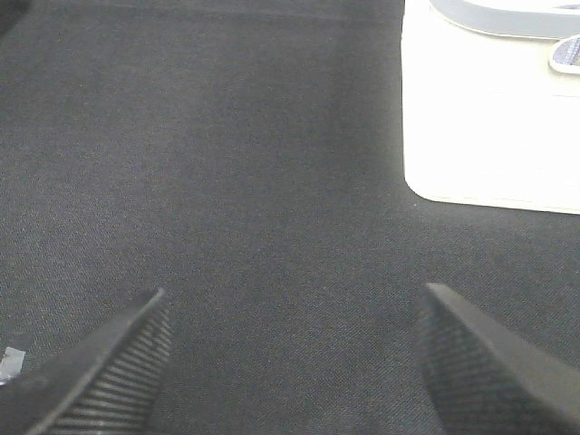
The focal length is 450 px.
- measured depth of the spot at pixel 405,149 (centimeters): 45.2
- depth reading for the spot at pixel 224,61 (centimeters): 61.5
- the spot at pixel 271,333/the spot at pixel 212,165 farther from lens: spot at pixel 212,165
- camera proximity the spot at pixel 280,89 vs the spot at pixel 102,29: spot at pixel 280,89
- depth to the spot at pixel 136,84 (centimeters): 58.3
